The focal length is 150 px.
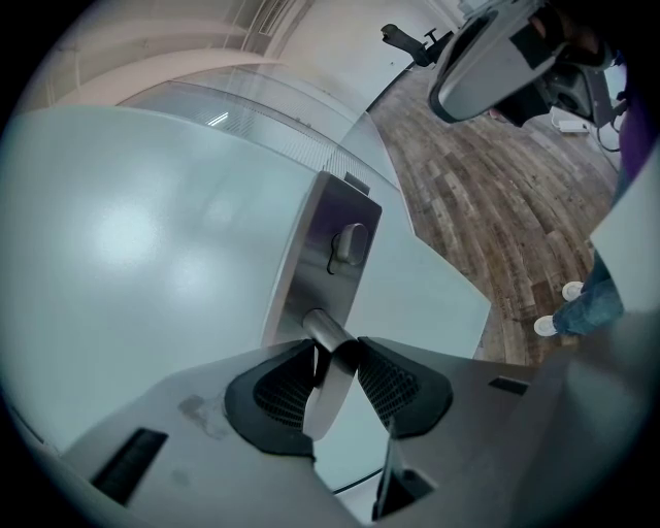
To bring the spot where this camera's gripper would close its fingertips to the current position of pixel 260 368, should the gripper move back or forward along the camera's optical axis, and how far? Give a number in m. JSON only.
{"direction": "back", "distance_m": 0.055}

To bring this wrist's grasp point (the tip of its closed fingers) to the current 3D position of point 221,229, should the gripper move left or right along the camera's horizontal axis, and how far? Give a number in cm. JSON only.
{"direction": "left", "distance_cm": 35.0}

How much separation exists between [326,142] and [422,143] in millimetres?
1142

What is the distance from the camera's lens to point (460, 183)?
894 millimetres

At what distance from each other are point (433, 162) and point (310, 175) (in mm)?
1221

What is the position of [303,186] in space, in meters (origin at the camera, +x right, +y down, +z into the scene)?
(-0.137, -0.367, 0.692)

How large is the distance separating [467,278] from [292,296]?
102.7 centimetres

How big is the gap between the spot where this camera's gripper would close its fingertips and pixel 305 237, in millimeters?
77

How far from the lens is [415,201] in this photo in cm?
123.7

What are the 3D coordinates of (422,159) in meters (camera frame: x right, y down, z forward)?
(0.908, -1.052, 1.279)

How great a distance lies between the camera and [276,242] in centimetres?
50.9

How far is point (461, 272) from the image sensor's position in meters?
0.775

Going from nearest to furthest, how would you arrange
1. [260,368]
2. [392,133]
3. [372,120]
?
[260,368], [392,133], [372,120]

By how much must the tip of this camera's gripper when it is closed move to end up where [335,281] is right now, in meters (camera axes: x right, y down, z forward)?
(-0.005, -0.039, 0.014)

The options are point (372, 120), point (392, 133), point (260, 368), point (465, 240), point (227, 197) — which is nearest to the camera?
point (260, 368)

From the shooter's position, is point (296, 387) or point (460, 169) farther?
point (460, 169)

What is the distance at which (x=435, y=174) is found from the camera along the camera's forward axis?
1105 millimetres

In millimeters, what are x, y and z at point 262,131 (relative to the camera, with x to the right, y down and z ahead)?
(-407, -767, 702)

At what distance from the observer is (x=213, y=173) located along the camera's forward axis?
45.8 cm

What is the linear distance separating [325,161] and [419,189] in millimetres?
893

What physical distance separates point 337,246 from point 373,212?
4.3cm

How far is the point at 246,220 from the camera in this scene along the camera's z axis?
1.562ft

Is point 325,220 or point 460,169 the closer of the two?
point 325,220

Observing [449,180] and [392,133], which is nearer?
[449,180]

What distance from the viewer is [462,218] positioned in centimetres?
84.2

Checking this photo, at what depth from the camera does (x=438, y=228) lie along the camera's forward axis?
3.224 ft

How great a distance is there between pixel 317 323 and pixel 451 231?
3.800ft
